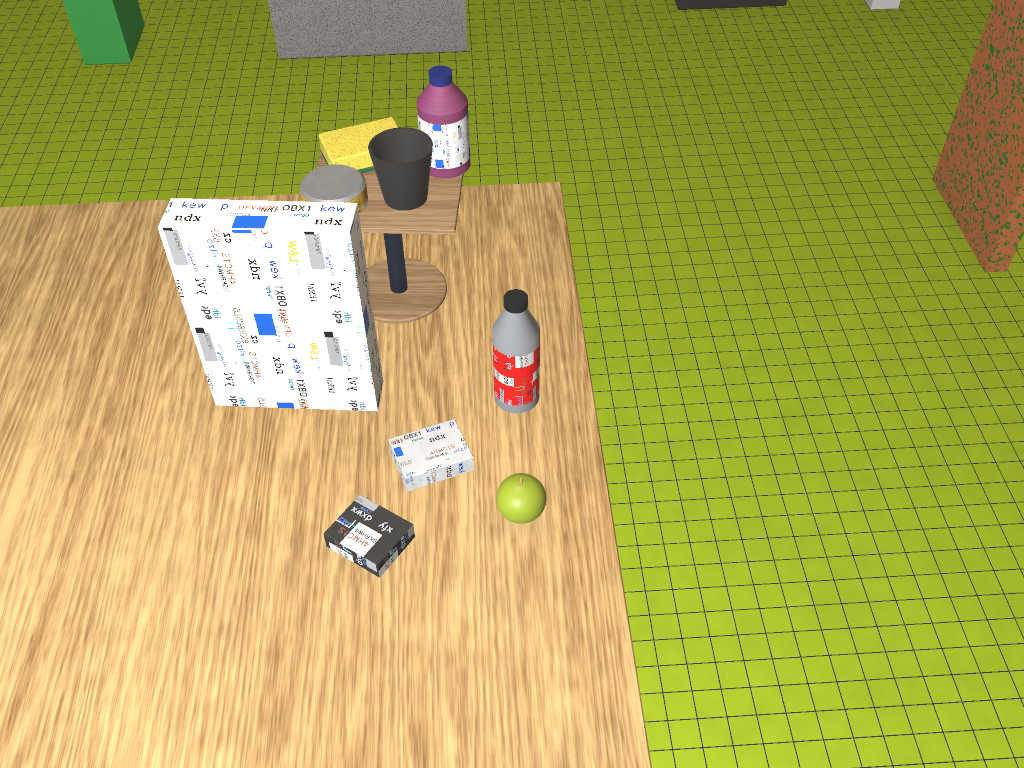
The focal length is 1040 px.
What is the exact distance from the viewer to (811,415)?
7.210 feet

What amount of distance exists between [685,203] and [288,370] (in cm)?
161.2

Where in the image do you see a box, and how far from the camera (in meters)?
(431,455), 1.297 meters

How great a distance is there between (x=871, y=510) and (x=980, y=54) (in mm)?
1183

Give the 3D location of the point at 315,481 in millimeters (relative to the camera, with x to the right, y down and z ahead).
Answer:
(-246, 122, 1305)

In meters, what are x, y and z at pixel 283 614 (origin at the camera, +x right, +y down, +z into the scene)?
(-0.258, 0.260, 1.177)

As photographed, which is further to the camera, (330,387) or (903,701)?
(903,701)

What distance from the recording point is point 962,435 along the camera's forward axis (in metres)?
2.156

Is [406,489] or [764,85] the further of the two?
[764,85]

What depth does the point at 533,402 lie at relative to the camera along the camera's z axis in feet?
4.522

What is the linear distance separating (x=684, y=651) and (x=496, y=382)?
73.8 cm

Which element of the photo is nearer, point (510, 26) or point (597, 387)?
point (597, 387)

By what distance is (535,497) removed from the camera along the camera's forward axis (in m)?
1.225

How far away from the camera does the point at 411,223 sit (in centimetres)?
133.9

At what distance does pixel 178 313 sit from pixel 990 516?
1538 mm

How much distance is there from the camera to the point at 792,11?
3.382 meters

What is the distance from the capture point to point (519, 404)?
1.367m

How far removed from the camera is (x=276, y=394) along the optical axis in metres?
1.370
